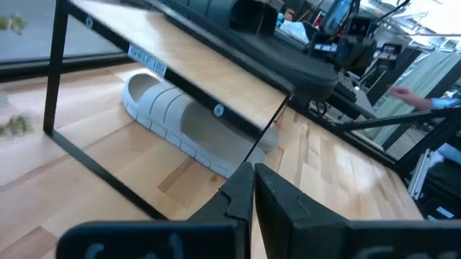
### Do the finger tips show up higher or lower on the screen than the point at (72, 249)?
Higher

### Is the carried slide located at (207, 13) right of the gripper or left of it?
Left

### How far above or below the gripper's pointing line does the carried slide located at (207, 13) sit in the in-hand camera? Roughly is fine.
Up 98 mm

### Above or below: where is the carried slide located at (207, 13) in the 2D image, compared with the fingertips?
Above

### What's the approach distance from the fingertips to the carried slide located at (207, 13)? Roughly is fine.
243 mm

